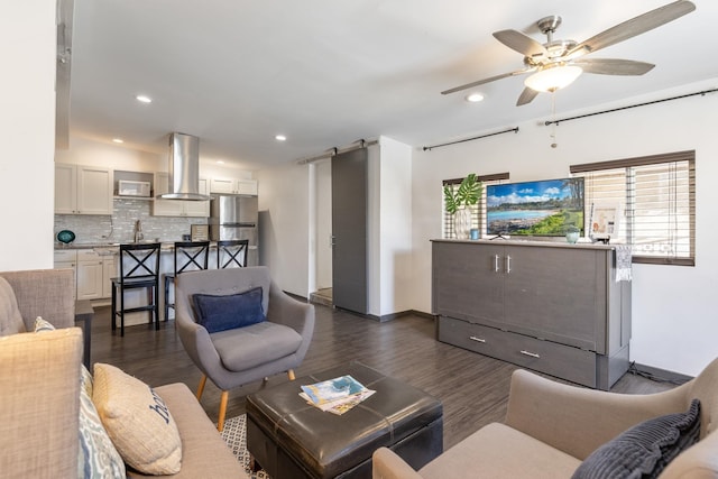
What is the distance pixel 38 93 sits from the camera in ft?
5.21

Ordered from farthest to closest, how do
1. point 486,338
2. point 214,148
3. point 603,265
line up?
point 214,148, point 486,338, point 603,265

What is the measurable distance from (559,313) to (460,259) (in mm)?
1019

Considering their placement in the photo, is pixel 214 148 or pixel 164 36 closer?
pixel 164 36

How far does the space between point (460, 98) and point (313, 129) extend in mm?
1880

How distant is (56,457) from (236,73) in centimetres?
279

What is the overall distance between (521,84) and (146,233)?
6331mm

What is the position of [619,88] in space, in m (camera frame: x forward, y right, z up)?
(2.88, 2.17, 1.26)

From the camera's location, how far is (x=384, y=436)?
1398mm

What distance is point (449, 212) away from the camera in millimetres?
4090

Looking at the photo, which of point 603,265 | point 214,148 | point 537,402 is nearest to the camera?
point 537,402

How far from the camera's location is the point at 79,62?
2.71 meters

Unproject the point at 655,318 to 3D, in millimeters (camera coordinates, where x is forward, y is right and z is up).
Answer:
(2967, 2547, -674)

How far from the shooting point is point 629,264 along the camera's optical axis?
9.42 ft

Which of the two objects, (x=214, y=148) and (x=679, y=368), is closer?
(x=679, y=368)

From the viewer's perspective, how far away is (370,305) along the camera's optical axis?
4.78 meters

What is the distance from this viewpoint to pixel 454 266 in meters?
3.64

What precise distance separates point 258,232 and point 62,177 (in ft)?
10.7

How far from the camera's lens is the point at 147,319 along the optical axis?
4.39 metres

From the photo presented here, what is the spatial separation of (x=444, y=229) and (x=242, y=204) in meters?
4.16

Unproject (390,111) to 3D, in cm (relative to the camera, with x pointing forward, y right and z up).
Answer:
(362, 33, 134)

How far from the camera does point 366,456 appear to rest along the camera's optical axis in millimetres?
1339

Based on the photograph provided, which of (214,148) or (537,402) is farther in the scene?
(214,148)
